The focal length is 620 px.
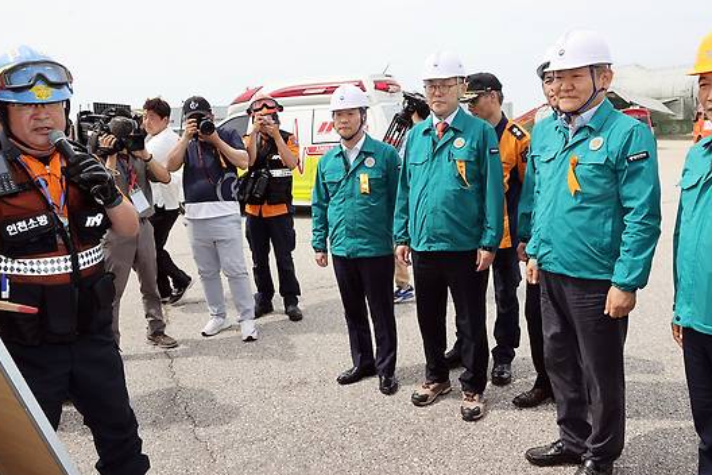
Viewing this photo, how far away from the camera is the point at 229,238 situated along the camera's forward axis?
5.49m

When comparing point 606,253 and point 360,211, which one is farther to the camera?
point 360,211

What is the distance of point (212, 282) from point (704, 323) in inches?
167

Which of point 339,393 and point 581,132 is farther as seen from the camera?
point 339,393

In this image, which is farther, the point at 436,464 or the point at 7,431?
the point at 436,464

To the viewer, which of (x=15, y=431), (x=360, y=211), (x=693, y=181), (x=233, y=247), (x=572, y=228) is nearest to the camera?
(x=15, y=431)

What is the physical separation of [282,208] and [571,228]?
11.8 ft

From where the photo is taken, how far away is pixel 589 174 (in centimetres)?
287

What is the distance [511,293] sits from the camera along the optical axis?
15.0 ft

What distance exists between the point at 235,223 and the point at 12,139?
2970mm

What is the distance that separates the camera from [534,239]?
10.6ft

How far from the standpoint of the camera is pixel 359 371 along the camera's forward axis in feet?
15.2

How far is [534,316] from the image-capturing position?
4.06 metres

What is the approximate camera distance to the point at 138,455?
2.90m

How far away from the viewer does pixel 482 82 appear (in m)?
4.68

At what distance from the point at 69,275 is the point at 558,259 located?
7.28 ft

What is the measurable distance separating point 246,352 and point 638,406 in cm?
306

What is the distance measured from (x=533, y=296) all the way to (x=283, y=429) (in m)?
1.79

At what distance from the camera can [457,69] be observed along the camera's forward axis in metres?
3.81

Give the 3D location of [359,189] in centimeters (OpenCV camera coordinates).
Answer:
(3, -34, 438)

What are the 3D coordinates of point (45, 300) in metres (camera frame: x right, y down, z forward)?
(-1.23, 0.25, 2.52)

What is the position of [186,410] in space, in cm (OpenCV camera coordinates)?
(-113, 116, 425)

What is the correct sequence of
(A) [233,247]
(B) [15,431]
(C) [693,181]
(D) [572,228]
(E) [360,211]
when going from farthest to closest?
(A) [233,247], (E) [360,211], (D) [572,228], (C) [693,181], (B) [15,431]
